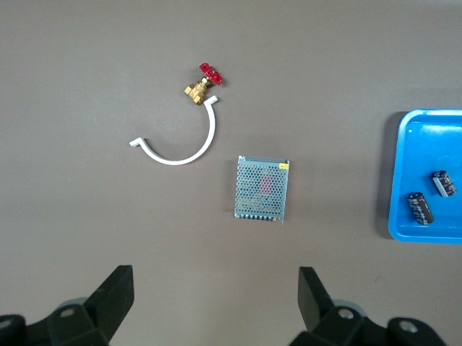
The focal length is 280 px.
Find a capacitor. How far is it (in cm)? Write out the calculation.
Pixel: (416, 200)
Edge pixels: (413, 193), (427, 223)
Size in pixels = √((427 - 413)² + (223 - 193)²) = 33 px
Actual size ≈ 6.6 cm
Distance from the camera = focal length × actual size / size in pixels = 280 × 6.6 / 33 = 56.0 cm
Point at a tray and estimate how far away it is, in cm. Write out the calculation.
Pixel: (429, 145)
Edge pixels: (425, 109), (425, 241)
Size in pixels = 241 - 109 = 132 px
Actual size ≈ 26.0 cm
Distance from the camera = focal length × actual size / size in pixels = 280 × 26.0 / 132 = 55.2 cm
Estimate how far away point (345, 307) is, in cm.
10.9
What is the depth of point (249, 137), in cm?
57.4
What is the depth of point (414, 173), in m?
0.567
